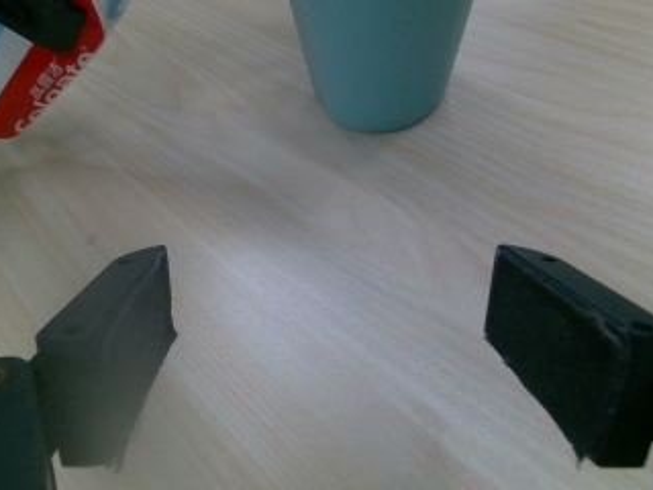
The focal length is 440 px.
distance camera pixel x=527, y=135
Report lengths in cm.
Roughly 22.2 cm

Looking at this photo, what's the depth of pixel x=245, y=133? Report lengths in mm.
Roughly 241 mm

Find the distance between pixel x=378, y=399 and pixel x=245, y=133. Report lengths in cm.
Roughly 15.4 cm

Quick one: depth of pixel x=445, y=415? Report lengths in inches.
Roughly 6.3 in

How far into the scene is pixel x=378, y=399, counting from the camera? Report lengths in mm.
Roughly 165 mm

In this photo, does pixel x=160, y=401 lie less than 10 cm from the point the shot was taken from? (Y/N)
N

